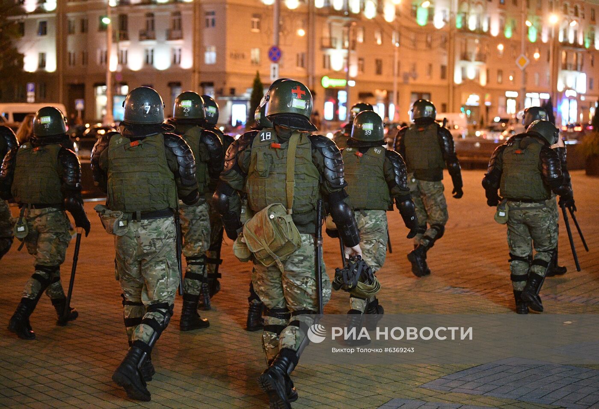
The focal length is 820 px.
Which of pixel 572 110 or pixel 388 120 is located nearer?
pixel 388 120

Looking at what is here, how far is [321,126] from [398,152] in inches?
1473

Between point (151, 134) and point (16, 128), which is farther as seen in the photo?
point (16, 128)

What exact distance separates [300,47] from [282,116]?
51641 mm

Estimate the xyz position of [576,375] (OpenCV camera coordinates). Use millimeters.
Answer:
(2018, 1247, 6004)

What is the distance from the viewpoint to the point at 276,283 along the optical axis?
18.1ft

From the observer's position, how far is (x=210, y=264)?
8.80m

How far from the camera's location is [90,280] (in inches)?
381

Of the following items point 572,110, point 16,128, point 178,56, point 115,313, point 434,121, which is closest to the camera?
point 115,313

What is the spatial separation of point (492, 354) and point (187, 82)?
49.8 meters

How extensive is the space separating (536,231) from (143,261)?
13.9 feet

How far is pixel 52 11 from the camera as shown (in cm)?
6072

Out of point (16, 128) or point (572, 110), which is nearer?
point (16, 128)

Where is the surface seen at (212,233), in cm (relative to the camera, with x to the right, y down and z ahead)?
(-92, 30, 865)

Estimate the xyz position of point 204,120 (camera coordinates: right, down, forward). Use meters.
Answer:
(-0.92, -0.81, 8.00)

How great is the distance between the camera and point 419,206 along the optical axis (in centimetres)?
1070

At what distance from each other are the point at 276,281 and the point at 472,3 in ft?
216

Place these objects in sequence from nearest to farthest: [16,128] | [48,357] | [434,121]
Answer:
1. [48,357]
2. [434,121]
3. [16,128]

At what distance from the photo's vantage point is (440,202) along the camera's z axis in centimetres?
1046

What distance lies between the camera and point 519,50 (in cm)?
7225

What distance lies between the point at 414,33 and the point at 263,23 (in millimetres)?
14023

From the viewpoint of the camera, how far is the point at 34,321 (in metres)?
7.73

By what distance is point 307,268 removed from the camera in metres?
5.42
